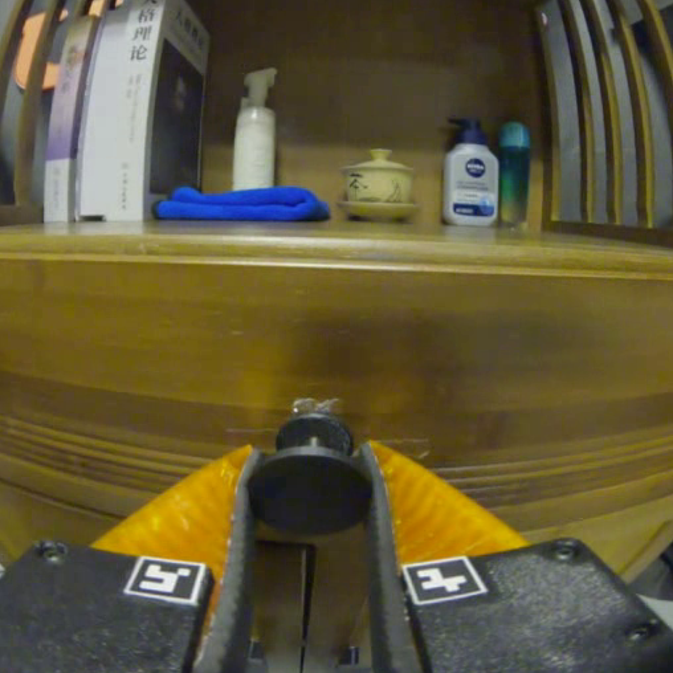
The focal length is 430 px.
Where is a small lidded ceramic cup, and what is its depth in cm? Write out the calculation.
Position in the image: (376, 184)
Endpoints: (343, 182), (412, 186)
Size in pixels = sqrt((412 - 343)^2 + (186 - 182)^2) = 69 px
Physical size: about 6.7 cm
Depth = focal length * physical size / size in pixels = 430 * 6.7 / 69 = 41.8 cm
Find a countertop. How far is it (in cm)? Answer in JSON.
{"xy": [321, 247], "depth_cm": 14.4}
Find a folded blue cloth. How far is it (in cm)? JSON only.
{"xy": [241, 204], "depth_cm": 34.0}
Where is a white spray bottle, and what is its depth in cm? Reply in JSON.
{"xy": [255, 137], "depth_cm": 41.7}
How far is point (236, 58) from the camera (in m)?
0.45
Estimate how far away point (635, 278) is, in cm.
13.2
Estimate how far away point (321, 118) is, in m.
0.46
